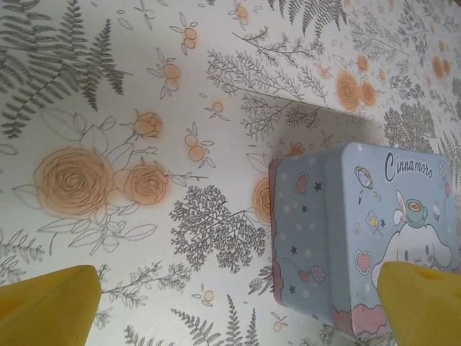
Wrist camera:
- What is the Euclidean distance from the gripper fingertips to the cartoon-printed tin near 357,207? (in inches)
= 4.7
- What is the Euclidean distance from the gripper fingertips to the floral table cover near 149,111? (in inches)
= 5.3
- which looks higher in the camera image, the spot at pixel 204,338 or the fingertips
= the fingertips
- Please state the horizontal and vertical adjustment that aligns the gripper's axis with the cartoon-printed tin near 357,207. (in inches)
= 3.1 to the right, 1.1 down
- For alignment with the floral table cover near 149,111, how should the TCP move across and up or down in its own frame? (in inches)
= 2.3 to the left, 1.1 up
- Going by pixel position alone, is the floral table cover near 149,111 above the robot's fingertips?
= yes
